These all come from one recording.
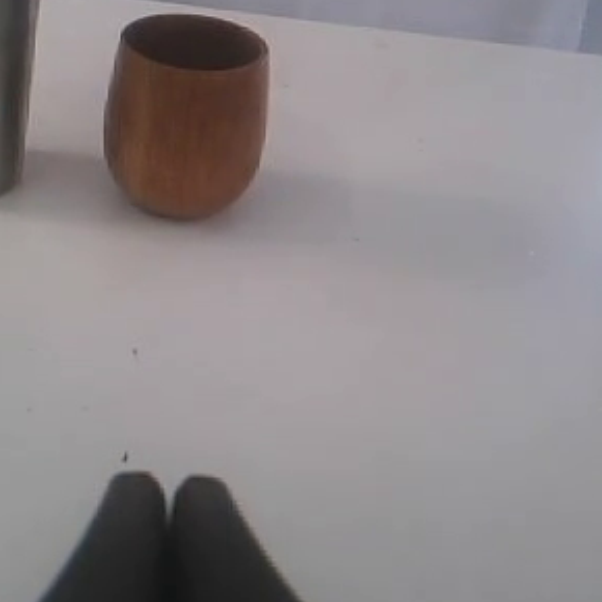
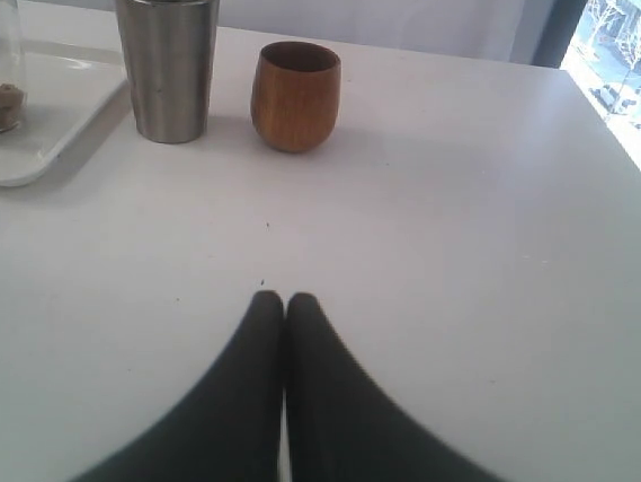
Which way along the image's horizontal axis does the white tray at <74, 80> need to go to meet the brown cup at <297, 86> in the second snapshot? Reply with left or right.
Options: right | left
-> right
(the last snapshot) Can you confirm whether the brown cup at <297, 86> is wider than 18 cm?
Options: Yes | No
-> No
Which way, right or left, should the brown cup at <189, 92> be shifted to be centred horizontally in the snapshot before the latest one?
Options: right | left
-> right
